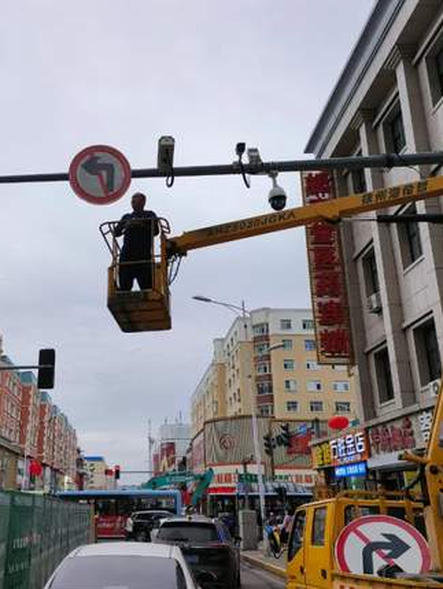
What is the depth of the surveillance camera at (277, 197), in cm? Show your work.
Opposite edges: (277, 183), (277, 211)
True span ≈ 37.9 cm
Span in the image = 211 − 183 = 28 px
Focal length ≈ 580 px
Depth = focal length × true span / span in the image = 580 × 37.9 / 28 = 785.1 cm
